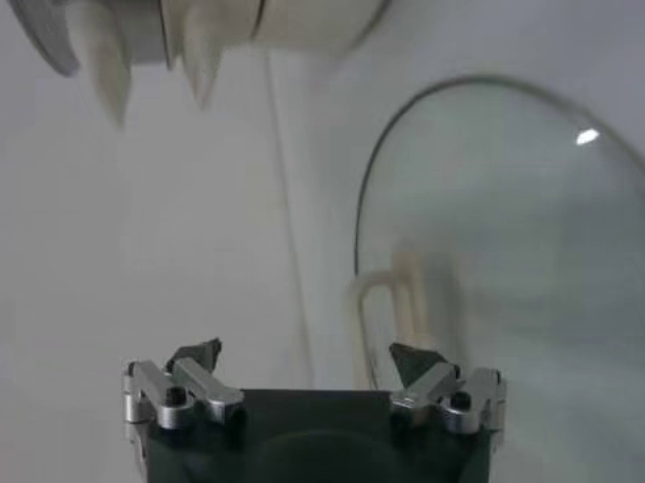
How far does the camera sit from the surface at (121, 361), in inches?
approx. 22.0 inches
Find the depth of the surface at (372, 206). Report lengths in inches.
approx. 14.6 inches
Can you tell how far the surface at (163, 146) is from the camera, in inches?
approx. 22.2 inches
